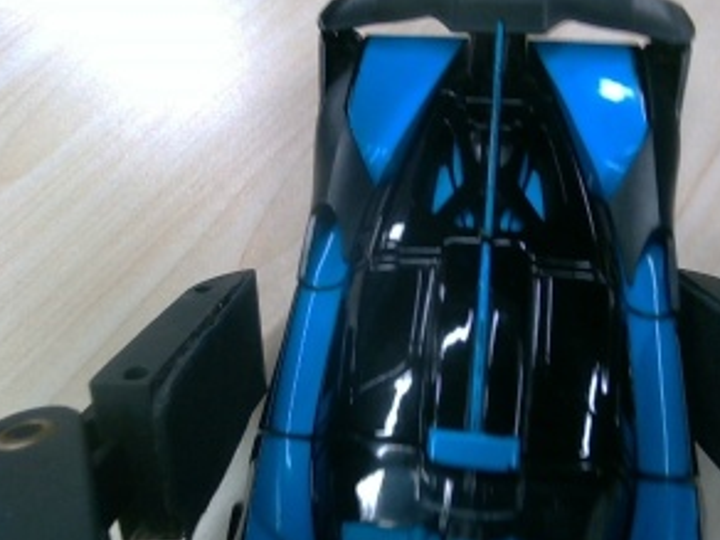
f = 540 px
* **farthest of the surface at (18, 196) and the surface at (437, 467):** The surface at (18, 196)
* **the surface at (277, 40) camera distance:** 149 mm
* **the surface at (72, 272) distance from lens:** 127 mm
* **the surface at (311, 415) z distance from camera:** 75 mm
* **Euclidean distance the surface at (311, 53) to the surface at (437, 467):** 116 mm
